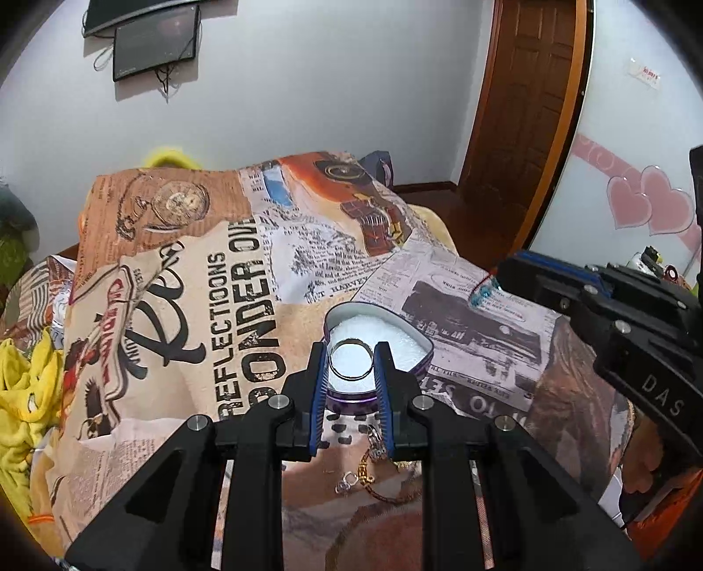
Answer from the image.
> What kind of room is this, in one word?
Bedroom
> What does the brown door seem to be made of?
Wood
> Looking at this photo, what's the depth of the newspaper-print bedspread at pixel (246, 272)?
301mm.
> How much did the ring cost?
Can't tell from the photo
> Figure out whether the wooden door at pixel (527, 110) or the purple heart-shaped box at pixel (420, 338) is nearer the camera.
The purple heart-shaped box.
